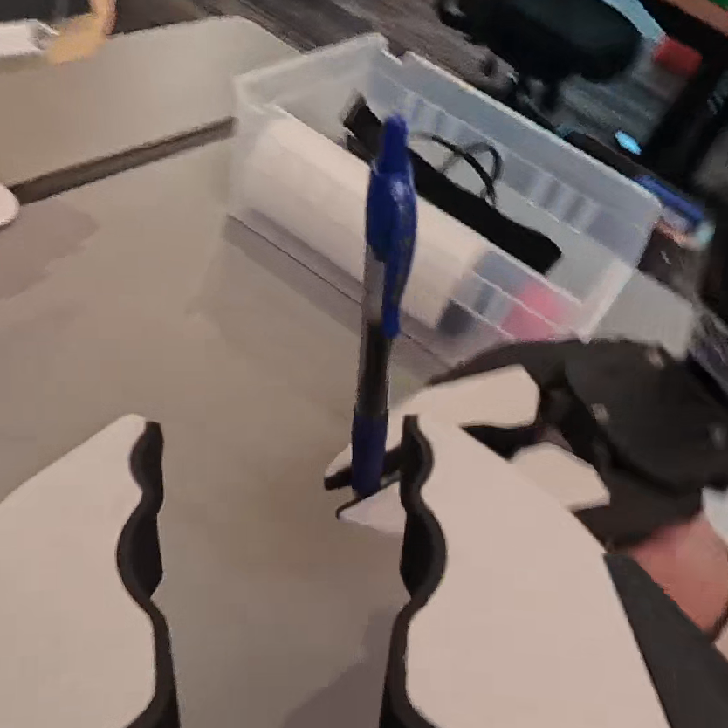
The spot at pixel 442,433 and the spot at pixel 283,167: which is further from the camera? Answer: spot at pixel 283,167
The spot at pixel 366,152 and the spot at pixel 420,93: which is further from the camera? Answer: spot at pixel 420,93
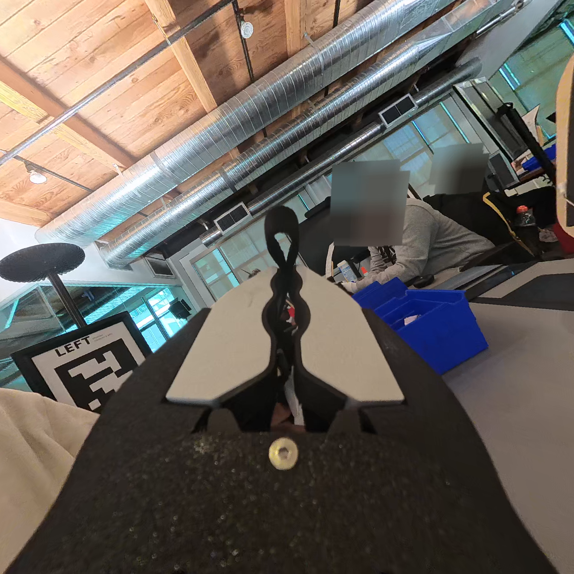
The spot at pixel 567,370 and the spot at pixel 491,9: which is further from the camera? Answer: spot at pixel 491,9
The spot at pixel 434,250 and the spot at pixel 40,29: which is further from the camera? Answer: spot at pixel 40,29
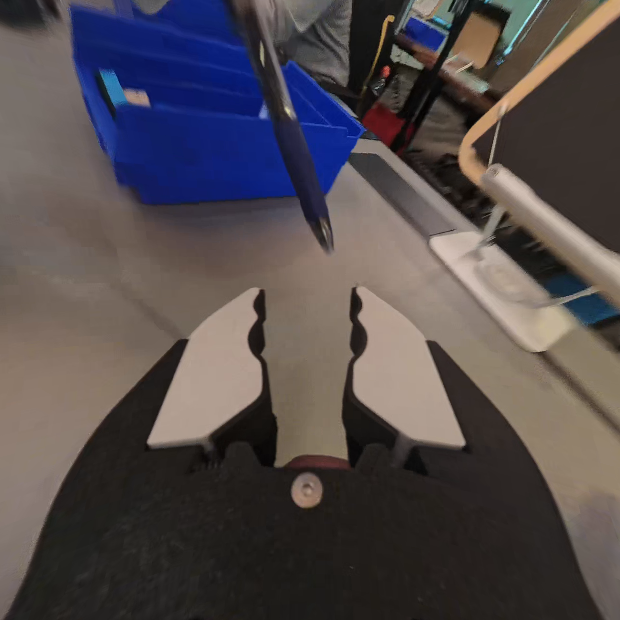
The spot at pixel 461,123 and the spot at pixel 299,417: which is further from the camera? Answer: spot at pixel 461,123
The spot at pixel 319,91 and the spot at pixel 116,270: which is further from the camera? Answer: spot at pixel 319,91
